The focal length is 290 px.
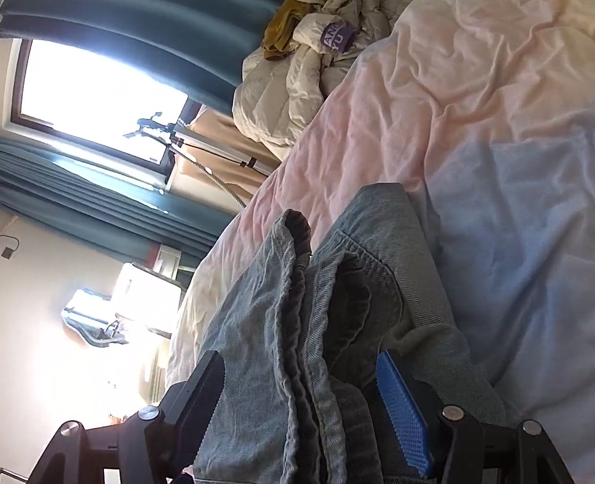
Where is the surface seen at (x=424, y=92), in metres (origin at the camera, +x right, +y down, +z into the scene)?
(0.131, -0.161, 0.259)

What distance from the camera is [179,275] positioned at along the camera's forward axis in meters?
1.817

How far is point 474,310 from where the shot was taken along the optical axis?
0.504 ft

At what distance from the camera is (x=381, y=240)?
0.655 ft

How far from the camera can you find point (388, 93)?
0.991ft

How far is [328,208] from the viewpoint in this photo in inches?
13.93

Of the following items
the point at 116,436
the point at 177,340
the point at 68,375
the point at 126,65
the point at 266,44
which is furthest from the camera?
the point at 68,375

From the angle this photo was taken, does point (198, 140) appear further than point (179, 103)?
No

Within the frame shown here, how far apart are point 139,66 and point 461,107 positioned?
1435mm

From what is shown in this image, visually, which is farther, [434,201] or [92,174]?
[92,174]

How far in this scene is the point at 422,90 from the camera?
26.1 centimetres

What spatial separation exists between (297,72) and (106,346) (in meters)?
1.756

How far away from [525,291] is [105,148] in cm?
205.1

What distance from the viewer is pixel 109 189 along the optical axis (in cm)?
150.3

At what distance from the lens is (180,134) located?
3.769 ft

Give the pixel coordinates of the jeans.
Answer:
[244,320]

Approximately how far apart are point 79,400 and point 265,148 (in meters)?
1.790

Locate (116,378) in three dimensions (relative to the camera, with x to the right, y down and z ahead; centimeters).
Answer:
(-99.1, 70.2, 123.1)
